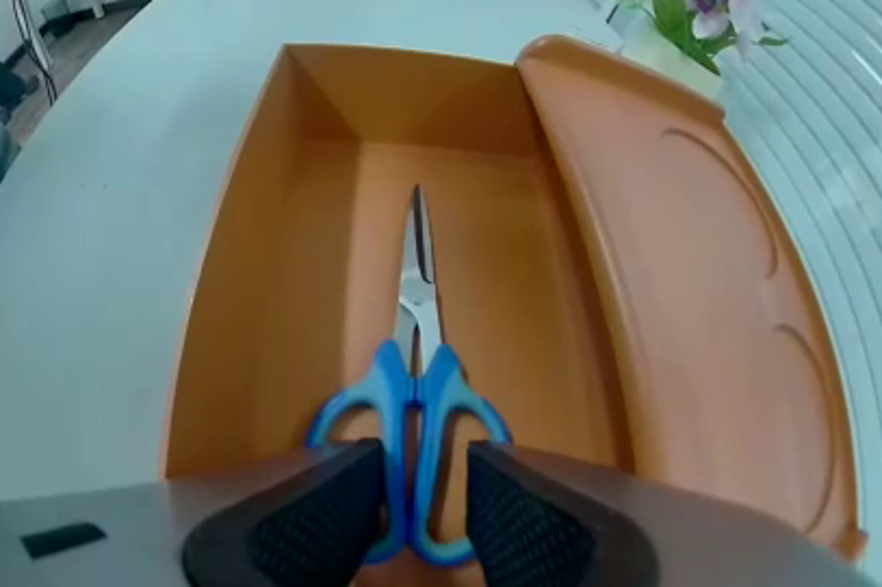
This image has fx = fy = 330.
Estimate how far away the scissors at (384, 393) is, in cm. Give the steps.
Real size ≈ 6.2 cm
Edge pixels: (315, 419), (460, 367)
Size in the image = √((460 - 315)² + (419 - 367)²) = 154 px
Distance from the camera = focal length × real size / size in the image = 330 × 6.2 / 154 = 13.3 cm
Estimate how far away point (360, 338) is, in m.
0.13
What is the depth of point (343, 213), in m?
0.16
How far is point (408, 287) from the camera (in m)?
0.14
